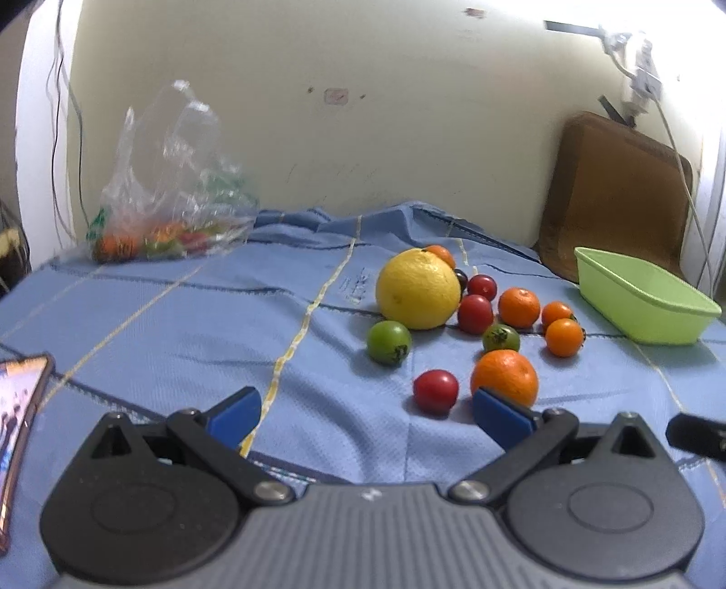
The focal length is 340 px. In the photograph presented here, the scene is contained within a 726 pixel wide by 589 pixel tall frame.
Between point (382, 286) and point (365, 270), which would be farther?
point (365, 270)

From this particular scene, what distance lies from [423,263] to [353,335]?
0.247 ft

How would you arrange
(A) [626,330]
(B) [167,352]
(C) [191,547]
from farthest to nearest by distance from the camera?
1. (A) [626,330]
2. (B) [167,352]
3. (C) [191,547]

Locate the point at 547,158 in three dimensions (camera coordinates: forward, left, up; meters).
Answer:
(0.454, -0.287, 0.249)

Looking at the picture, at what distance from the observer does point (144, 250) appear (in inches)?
14.17

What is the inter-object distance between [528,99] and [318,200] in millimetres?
376

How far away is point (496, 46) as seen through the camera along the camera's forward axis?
371 millimetres

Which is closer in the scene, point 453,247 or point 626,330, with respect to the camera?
point 626,330

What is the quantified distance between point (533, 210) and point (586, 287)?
204mm

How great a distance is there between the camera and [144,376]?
0.610ft

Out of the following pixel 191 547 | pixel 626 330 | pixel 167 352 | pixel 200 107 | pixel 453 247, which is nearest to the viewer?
pixel 191 547

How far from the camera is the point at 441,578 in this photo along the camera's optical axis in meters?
0.04

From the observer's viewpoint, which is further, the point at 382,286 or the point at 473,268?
the point at 473,268

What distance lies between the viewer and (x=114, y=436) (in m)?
0.07

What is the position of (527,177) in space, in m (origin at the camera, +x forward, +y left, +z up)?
(0.473, -0.251, 0.216)

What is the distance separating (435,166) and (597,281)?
0.951 feet

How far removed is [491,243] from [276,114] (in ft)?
1.28

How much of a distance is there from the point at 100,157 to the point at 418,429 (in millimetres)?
698

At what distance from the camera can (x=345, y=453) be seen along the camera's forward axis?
159 mm

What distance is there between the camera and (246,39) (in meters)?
0.37

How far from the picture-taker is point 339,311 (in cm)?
28.3

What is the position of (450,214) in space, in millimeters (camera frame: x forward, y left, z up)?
(505, -125, 152)

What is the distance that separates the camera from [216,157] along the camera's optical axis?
15.00 inches
